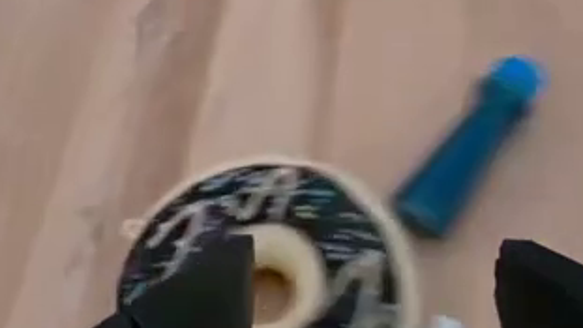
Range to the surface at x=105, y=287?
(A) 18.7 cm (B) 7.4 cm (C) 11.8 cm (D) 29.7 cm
A
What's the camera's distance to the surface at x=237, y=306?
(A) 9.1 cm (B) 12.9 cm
A
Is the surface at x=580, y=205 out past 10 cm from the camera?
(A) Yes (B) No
A
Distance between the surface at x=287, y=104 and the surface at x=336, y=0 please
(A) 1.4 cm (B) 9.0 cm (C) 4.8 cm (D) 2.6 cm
C
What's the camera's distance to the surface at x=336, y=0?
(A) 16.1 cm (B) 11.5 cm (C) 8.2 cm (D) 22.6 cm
D
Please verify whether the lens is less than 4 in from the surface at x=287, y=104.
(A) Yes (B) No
B
